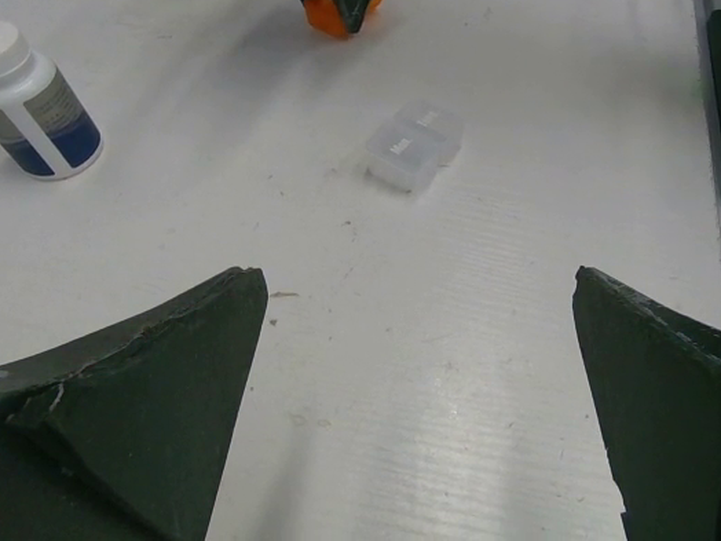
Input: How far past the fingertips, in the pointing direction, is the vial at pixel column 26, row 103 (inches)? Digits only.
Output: 6.0
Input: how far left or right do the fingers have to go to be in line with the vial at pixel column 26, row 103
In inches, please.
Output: left by 8.6
